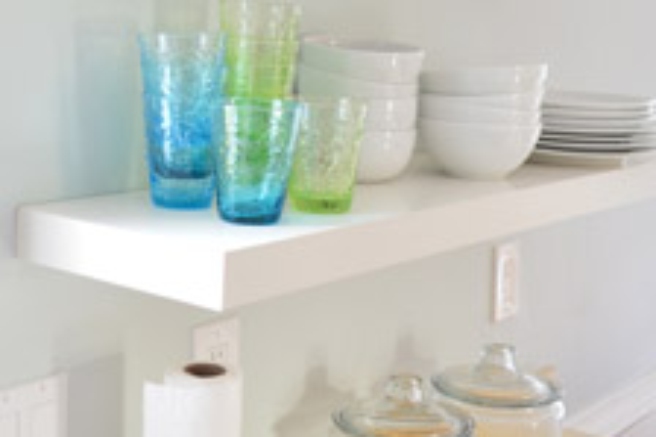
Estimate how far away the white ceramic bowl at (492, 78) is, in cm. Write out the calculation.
Endpoints: (419, 83), (546, 77)
Physical size ≈ 15.4 cm
Apparent size = √((546 - 419)² + (83 - 77)²) = 127 px
Focal length ≈ 1230 px
Depth = focal length × physical size / apparent size = 1230 × 15.4 / 127 = 149.1 cm
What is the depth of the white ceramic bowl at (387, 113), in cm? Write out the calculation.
Endpoints: (363, 113), (417, 113)
Physical size ≈ 6.1 cm
Apparent size = 417 - 363 = 54 px
Depth = focal length × physical size / apparent size = 1230 × 6.1 / 54 = 138.9 cm
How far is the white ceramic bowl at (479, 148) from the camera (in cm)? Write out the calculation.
Endpoints: (420, 143), (535, 147)
Physical size ≈ 14.0 cm
Apparent size = √((535 - 420)² + (147 - 143)²) = 115 px
Depth = focal length × physical size / apparent size = 1230 × 14.0 / 115 = 149.7 cm
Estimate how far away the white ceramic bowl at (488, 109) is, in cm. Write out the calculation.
Endpoints: (420, 107), (541, 108)
Physical size ≈ 14.6 cm
Apparent size = √((541 - 420)² + (108 - 107)²) = 121 px
Depth = focal length × physical size / apparent size = 1230 × 14.6 / 121 = 148.4 cm
